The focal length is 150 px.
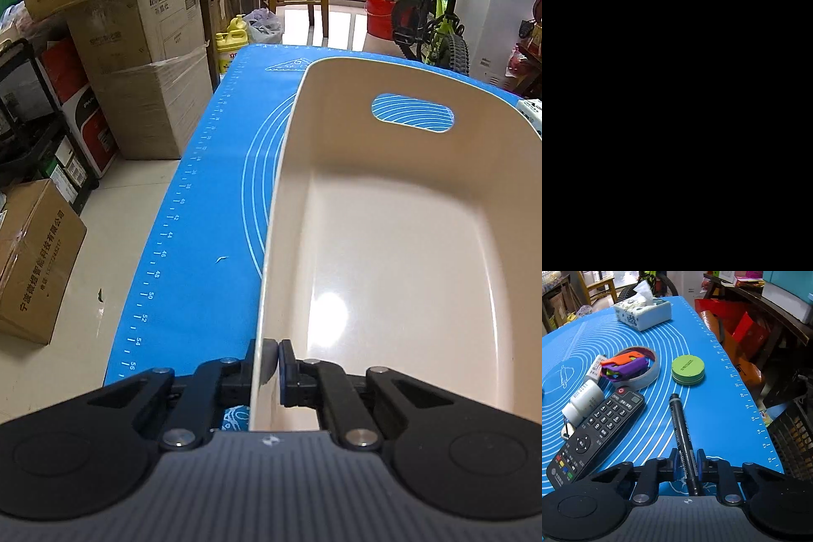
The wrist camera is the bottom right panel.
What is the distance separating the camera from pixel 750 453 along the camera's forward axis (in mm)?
165

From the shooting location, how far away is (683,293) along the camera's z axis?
3.706 ft

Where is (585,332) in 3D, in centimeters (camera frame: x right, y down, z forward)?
(-26.8, -21.7, 35.4)

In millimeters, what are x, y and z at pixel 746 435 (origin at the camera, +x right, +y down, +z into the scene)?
(86, 35, 179)

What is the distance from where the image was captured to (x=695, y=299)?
90.3 cm

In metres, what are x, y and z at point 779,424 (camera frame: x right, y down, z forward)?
(0.401, 0.065, 0.516)

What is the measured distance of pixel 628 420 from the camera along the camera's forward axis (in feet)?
0.59

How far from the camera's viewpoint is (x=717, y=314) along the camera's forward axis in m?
0.84

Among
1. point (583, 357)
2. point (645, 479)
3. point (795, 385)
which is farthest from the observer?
point (795, 385)

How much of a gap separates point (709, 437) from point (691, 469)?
0.05m

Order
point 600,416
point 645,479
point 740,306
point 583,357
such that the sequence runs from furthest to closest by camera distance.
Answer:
point 740,306
point 583,357
point 600,416
point 645,479

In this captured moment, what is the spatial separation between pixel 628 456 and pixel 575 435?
0.07 meters

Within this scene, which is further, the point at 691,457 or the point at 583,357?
the point at 583,357

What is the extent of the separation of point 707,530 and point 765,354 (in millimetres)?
703

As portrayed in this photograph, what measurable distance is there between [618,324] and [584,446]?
32.9cm

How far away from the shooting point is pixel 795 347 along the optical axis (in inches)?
20.29

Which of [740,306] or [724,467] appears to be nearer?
[724,467]

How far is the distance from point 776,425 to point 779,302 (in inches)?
21.08

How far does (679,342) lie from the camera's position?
28.5cm

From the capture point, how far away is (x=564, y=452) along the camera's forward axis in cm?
14.8

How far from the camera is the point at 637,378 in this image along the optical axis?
0.689ft

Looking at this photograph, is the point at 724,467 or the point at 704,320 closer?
the point at 724,467

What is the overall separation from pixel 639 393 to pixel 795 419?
51.8 cm
